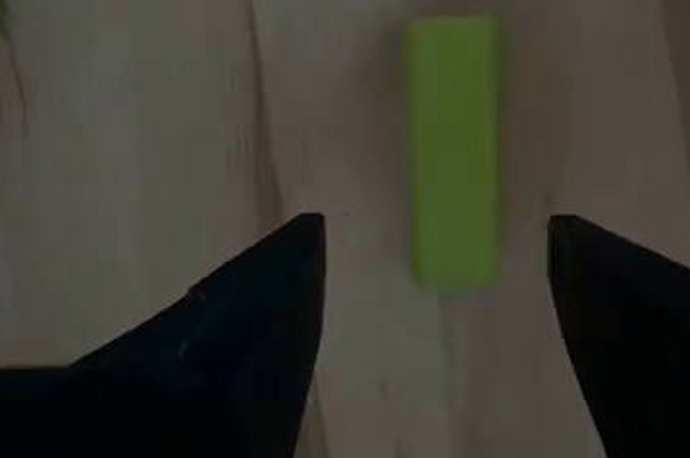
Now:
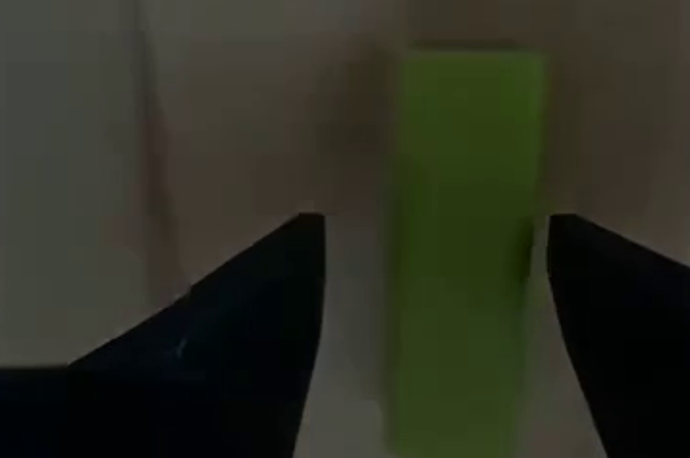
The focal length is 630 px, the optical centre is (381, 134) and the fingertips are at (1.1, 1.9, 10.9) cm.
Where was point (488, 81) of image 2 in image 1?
[459, 41]
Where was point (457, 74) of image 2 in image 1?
[441, 38]
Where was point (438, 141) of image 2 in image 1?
[432, 82]
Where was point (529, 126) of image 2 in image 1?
[485, 68]
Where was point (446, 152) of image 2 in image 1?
[437, 89]
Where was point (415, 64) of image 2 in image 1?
[417, 30]
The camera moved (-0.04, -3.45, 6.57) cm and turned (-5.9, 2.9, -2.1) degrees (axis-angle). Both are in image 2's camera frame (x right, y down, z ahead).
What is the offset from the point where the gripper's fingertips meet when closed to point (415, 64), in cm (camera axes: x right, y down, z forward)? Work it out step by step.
Same point in image 1: (417, 30)
Lens distortion: small
Corrected for the turn = (417, 30) rotated by (5.9, -2.9, 2.1) degrees = (391, -37)
Parallax in y = -37 - 64 = -101 px
Pixels from centre = -37 - 134 = -171 px
Depth = (focal length * move down - pixels from centre * move ahead) / parallax = (630 * (-3.45) - (-171) * 6.57) / (-101) = (-2173.5 - (-1123.47)) / (-101) = -1050.03 / (-101) = 10.4 cm
Right of the camera = (x - centre x) * depth / focal length = (415 - 381) * 10.4 / 630 = 0.6 cm
Down from the camera = (y - centre y) * depth / focal length = (64 - 134) * 10.4 / 630 = -1.2 cm
From the fingertips = (right, down, depth) - fingertips = (0.6, -1.2, 10.4) - (1.1, 1.9, 10.9) = (-0.5, -3.1, -0.5) cm
Between the fingers? no
